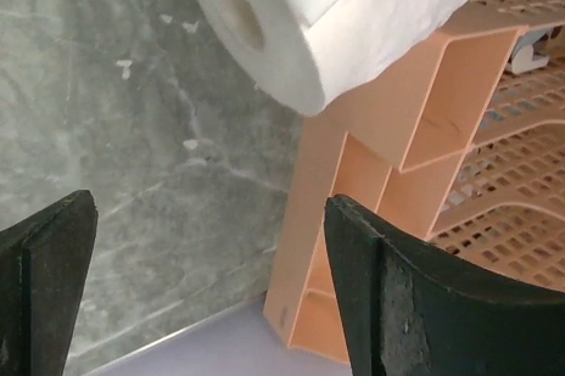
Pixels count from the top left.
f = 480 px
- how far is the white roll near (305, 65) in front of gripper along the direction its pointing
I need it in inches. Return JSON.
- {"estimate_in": 2.1}
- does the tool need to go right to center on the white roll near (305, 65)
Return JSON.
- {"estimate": true}
